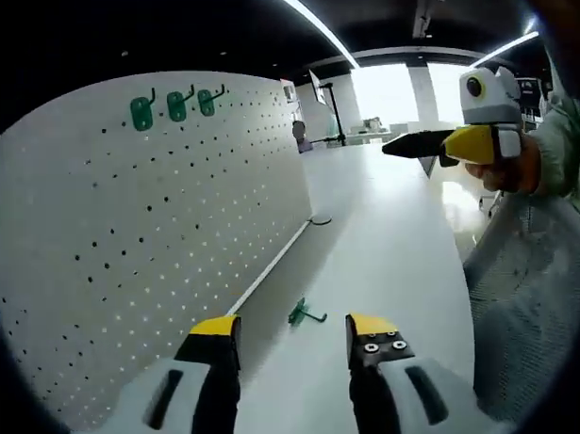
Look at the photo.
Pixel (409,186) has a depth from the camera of 58.7 cm.
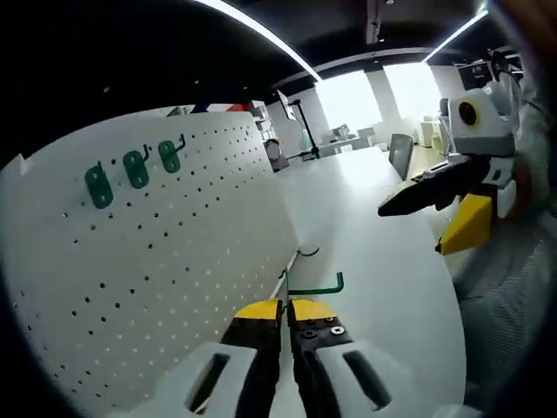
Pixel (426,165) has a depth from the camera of 266.1 cm.
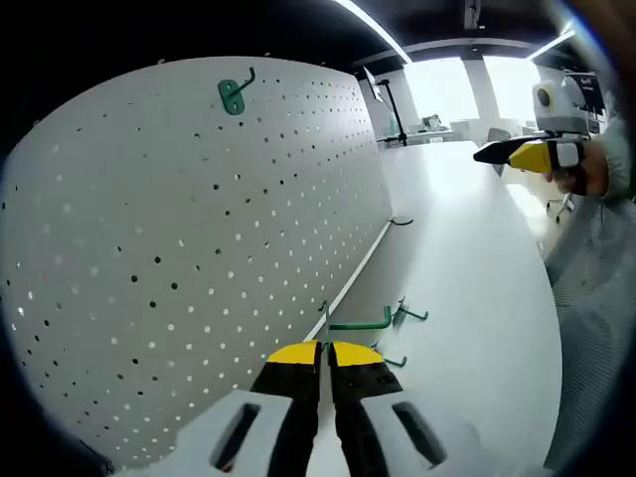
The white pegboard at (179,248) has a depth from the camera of 14.2 cm.
